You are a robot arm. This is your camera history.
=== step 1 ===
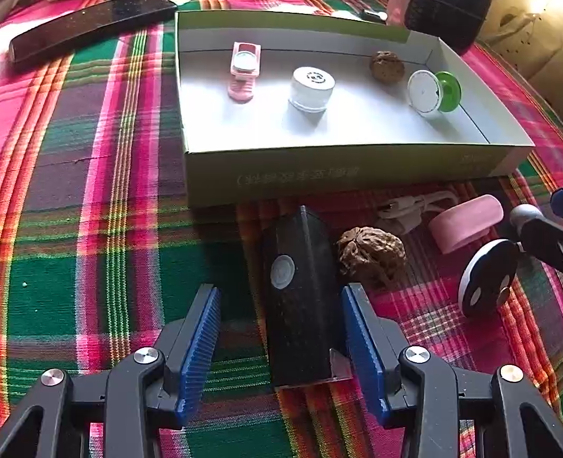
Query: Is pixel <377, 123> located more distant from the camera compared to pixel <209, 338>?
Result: Yes.
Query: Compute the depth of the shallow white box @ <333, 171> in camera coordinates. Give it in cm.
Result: 14.8
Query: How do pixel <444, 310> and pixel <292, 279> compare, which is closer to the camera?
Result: pixel <292, 279>
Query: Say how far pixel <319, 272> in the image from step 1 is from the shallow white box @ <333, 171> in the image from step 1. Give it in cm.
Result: 5.3
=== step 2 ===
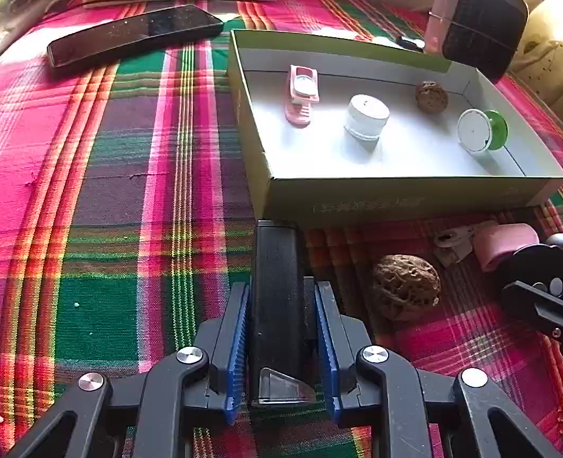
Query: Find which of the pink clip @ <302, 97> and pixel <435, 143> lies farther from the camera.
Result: pixel <435, 143>
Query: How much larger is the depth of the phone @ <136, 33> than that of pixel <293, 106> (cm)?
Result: 3.3
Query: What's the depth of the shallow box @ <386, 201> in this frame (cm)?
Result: 14.6
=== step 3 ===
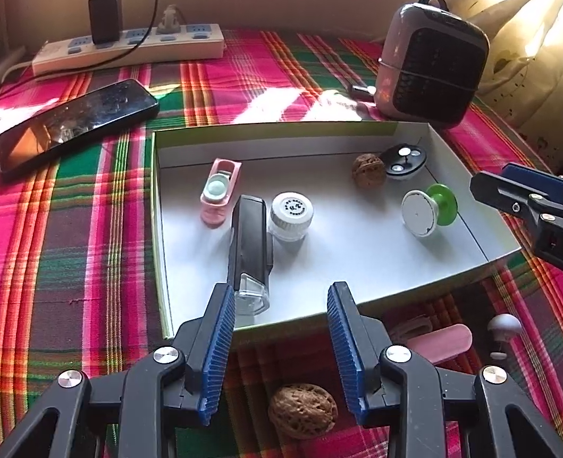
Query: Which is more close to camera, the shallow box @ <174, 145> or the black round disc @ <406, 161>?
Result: shallow box
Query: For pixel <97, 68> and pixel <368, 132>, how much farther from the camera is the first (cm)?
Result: 5.9
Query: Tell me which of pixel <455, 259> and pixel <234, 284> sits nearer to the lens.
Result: pixel <234, 284>
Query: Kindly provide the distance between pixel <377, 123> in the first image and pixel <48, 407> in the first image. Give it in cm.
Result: 22.5
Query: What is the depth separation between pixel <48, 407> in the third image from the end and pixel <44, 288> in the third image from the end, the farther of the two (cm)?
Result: 6.1
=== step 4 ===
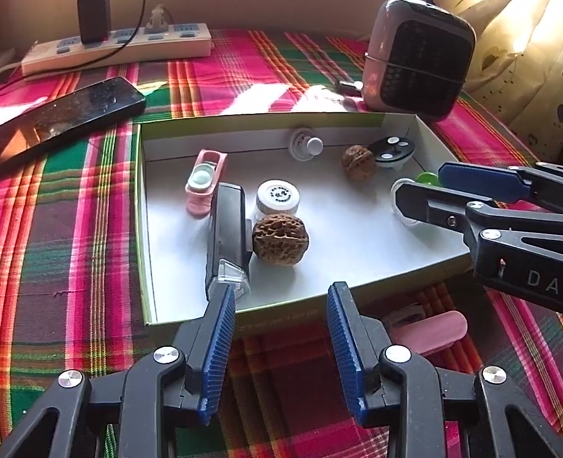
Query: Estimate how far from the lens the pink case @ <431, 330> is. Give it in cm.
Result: 15.7
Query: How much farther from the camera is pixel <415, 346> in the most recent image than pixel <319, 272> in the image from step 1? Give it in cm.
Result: 3.6
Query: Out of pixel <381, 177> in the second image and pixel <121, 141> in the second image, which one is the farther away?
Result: pixel <121, 141> in the second image
